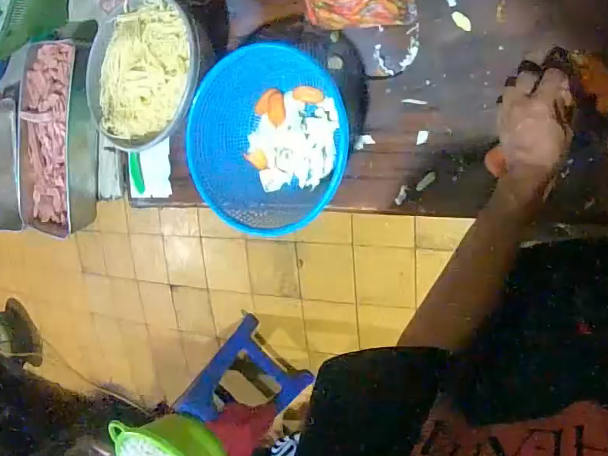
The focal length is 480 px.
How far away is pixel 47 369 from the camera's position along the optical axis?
2.372 meters

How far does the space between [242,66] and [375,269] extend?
0.985 m

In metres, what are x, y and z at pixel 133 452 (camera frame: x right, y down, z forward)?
(-0.519, 0.590, 1.167)

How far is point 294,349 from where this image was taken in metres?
1.639

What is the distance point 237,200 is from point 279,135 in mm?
105

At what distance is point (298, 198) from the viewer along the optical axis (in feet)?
2.187

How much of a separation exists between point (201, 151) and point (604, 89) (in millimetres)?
514

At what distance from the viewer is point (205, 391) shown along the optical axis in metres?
1.441

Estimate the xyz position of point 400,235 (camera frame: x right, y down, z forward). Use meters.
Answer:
(0.290, 0.022, 1.418)

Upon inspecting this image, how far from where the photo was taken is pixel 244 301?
1.693 meters

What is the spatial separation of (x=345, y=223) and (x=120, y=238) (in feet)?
3.324

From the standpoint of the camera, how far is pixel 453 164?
23.16 inches

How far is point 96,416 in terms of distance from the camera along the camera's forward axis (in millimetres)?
1662

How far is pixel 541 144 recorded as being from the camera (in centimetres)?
43.7

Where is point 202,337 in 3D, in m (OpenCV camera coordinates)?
(-0.411, 0.410, 1.806)

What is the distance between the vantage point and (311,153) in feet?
2.121
